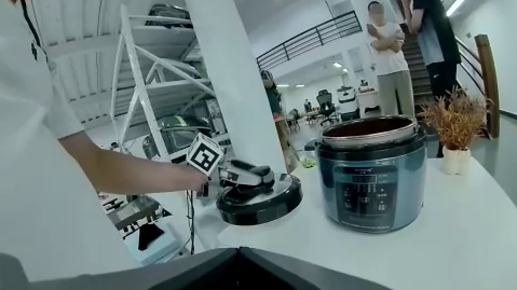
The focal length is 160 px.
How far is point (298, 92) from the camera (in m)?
6.408
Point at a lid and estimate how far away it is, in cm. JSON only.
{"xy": [266, 207], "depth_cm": 34.7}
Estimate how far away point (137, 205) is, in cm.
157.0
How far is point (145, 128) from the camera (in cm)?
169.4
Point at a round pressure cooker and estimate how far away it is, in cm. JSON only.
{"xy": [371, 161], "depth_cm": 22.4}
